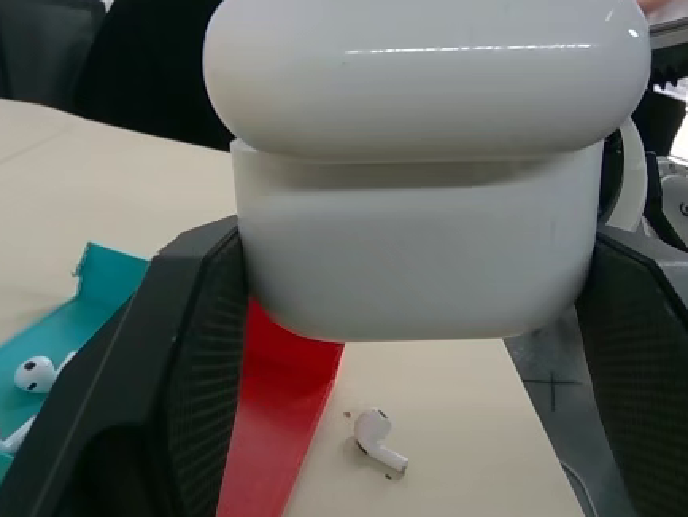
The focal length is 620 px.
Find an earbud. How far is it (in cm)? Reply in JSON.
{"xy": [372, 433], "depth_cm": 27.9}
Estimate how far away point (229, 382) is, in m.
0.082
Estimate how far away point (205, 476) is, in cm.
7.1
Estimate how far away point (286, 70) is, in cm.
7.1
